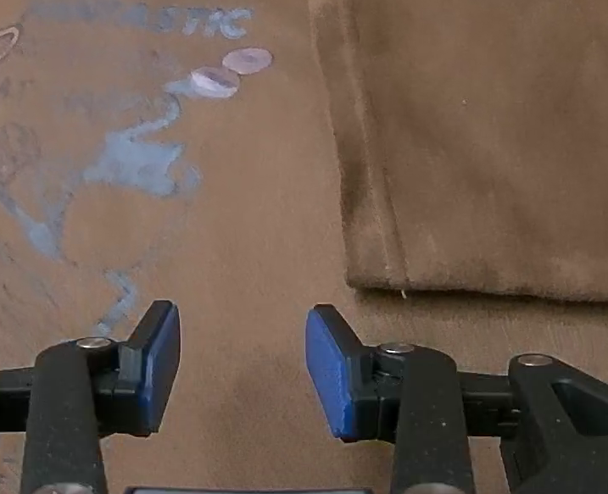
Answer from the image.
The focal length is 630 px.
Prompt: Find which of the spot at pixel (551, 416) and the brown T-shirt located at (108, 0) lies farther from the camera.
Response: the brown T-shirt located at (108, 0)

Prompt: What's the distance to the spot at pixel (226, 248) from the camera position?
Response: 20.4 cm

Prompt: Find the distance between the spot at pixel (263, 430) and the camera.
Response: 17.9 cm

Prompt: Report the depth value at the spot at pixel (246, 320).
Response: 19.4 cm

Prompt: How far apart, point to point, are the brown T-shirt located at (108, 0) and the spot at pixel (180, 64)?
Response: 5.9 cm

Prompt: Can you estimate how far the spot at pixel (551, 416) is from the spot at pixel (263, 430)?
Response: 11.7 cm

